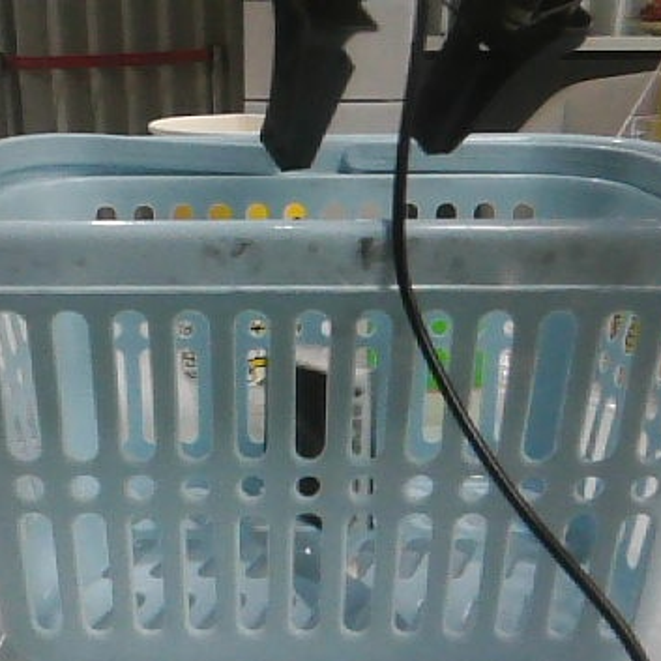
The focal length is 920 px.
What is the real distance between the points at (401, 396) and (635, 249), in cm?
8.1
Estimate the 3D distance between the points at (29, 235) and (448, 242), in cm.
11.7
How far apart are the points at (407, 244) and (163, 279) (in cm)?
6.9
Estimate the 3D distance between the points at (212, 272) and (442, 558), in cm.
13.5
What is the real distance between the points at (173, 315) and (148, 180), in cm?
20.2
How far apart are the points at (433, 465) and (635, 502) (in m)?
0.072
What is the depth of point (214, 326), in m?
0.288
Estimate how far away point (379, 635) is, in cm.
34.2
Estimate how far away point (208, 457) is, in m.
0.311
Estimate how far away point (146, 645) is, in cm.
34.5
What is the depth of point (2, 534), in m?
0.331
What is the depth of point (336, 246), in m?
0.257
